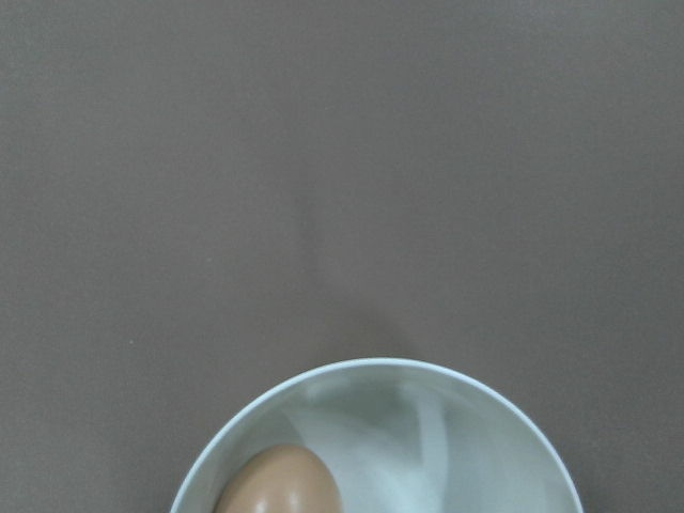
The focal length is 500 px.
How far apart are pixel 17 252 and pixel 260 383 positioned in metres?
0.100

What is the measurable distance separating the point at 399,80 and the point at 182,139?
8.5 centimetres

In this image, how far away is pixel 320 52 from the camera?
0.189m

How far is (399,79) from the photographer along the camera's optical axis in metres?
0.190

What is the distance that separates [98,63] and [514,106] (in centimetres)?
15.8

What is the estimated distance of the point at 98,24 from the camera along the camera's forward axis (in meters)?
0.185

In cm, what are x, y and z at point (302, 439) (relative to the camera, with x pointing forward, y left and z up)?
(17.8, 1.4, -6.5)

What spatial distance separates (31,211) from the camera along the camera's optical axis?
181 millimetres

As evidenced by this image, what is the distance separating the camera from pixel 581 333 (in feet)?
0.621

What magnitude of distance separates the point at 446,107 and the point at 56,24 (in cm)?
15.0

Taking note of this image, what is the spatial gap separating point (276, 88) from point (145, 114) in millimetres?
49

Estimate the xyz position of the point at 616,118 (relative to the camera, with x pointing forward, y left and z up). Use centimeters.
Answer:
(19.3, -10.7, 5.5)

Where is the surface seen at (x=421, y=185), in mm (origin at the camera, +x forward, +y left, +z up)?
(189, -30, 28)

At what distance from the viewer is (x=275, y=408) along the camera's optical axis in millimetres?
171

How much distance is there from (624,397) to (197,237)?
0.172m

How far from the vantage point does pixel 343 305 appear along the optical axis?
0.185 metres

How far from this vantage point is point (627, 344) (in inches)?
7.48

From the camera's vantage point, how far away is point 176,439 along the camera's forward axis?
18.0 cm
